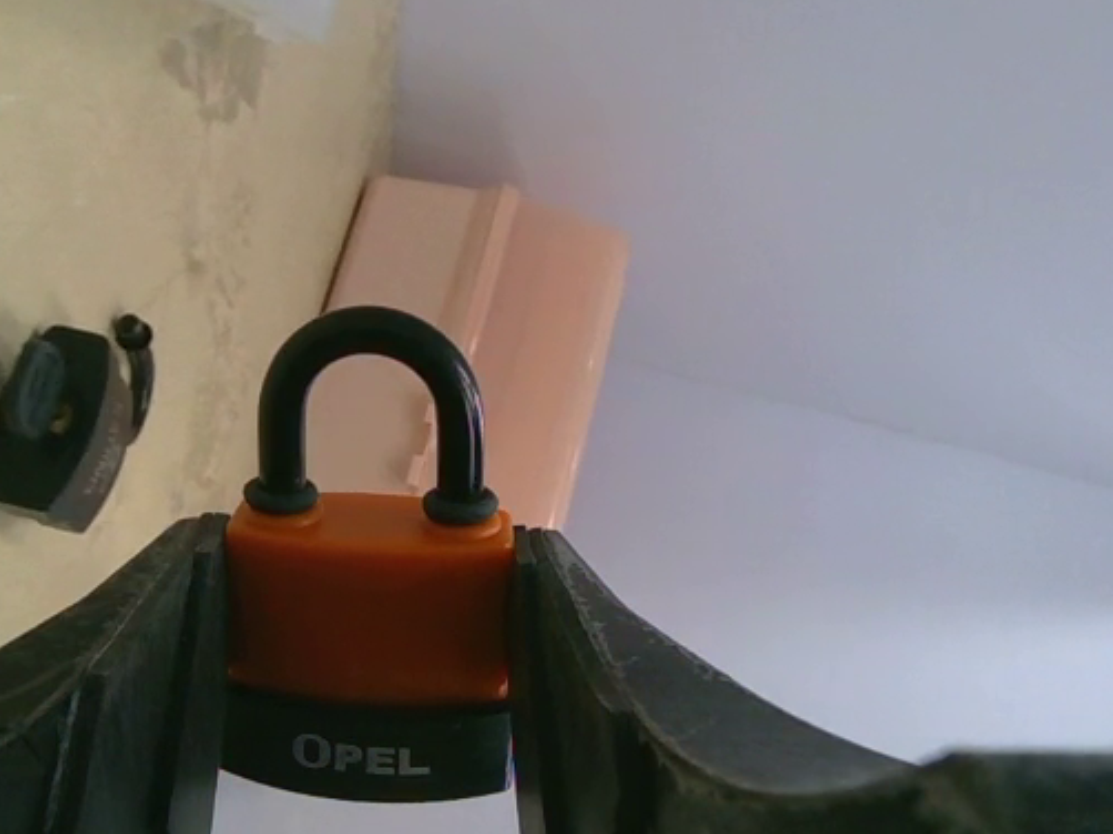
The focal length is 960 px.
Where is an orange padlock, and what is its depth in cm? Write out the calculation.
Position in the image: (366, 575)
Endpoints: (367, 799), (372, 307)
Span in the image = √((372 - 367)² + (799 - 307)²) = 492 px
True span ≈ 7.0 cm
Distance = focal length · true span / span in the image = 960 · 7.0 / 492 = 13.7 cm
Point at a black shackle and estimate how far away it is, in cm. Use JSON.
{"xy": [353, 331], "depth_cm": 13.0}
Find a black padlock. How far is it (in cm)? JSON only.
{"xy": [67, 413], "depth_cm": 28.2}
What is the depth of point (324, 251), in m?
0.676
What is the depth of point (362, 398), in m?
0.691
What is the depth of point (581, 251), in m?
0.722
